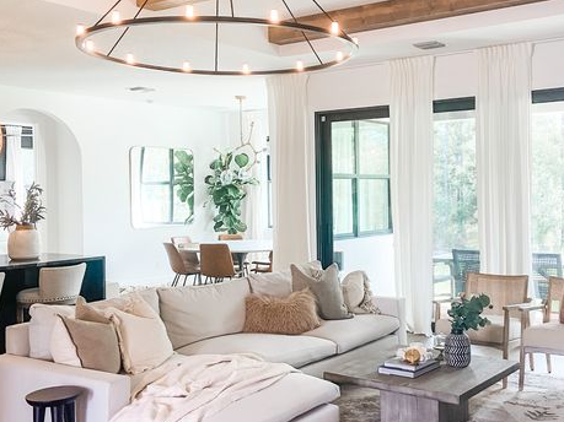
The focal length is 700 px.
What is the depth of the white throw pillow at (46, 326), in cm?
390.8
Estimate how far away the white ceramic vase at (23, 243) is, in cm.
654.7
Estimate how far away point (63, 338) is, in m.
3.76
